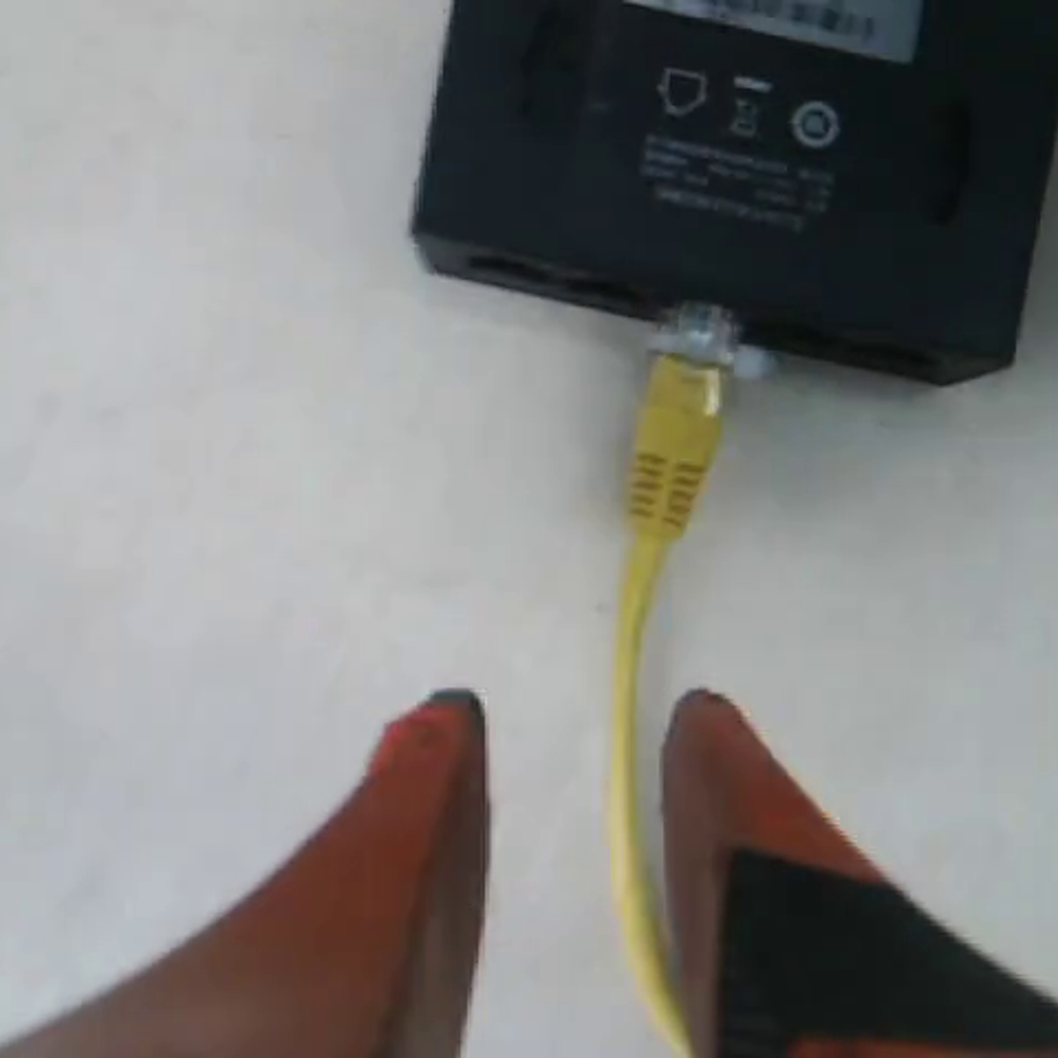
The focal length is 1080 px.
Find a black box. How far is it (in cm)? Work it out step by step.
Location: (818, 166)
Endpoints: (441, 83), (1043, 198)
Size in the image = sqrt((1043 - 441)**2 + (198 - 83)**2) = 613 px
Actual size ~ 8.3 cm
Distance from the camera = focal length * actual size / size in the image = 1080 * 8.3 / 613 = 14.6 cm
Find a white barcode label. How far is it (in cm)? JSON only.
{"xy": [880, 38], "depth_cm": 14.8}
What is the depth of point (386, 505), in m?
0.170
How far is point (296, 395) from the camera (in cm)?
17.0
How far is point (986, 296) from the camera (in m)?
0.148
